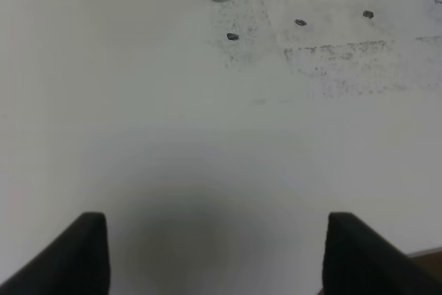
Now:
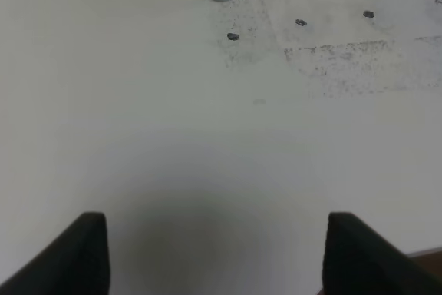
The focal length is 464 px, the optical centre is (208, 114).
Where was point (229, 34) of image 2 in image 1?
[228, 35]
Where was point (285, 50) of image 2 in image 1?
[285, 50]
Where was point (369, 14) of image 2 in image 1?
[369, 14]
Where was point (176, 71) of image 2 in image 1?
[176, 71]
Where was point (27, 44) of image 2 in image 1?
[26, 44]
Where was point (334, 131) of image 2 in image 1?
[335, 131]
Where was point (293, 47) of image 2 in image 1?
[293, 47]
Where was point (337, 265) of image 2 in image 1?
on the gripper
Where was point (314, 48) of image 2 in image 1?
[314, 48]
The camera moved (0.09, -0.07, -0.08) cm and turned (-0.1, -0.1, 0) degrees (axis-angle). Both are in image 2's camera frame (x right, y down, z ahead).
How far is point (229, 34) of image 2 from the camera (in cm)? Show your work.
Match in image 1: (228, 35)
Lens distortion: small
With the camera's turn undone = (228, 35) rotated by (0.1, 0.1, 0) degrees = (229, 34)
Disparity in x = 229 - 229 = 0 px, too small to triangulate
Depth by eye ≈ 44.1 cm
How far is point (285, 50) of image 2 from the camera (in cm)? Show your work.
Match in image 1: (285, 50)
Lens distortion: small
With the camera's turn undone = (285, 50) rotated by (0.1, 0.1, 0) degrees = (286, 49)
Disparity in x = 286 - 285 = 1 px, too small to triangulate
Depth by eye ≈ 43.3 cm
